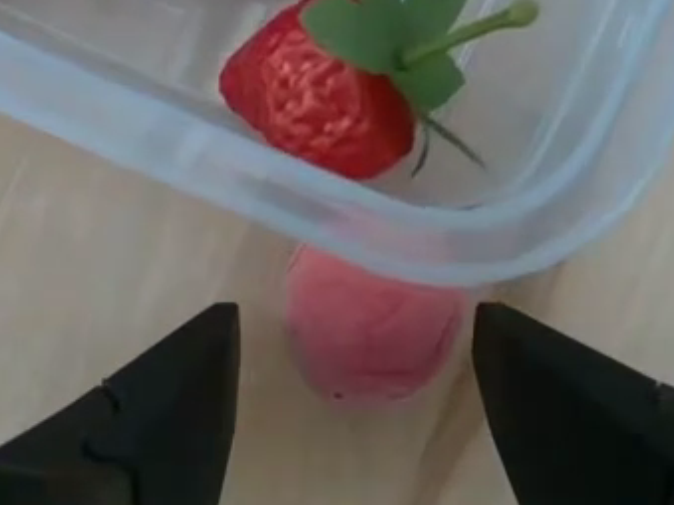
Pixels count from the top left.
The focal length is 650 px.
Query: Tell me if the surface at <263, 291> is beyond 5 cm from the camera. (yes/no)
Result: yes
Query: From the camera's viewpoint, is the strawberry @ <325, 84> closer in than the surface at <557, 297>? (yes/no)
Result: yes
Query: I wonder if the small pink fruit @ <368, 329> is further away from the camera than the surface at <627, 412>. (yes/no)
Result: yes
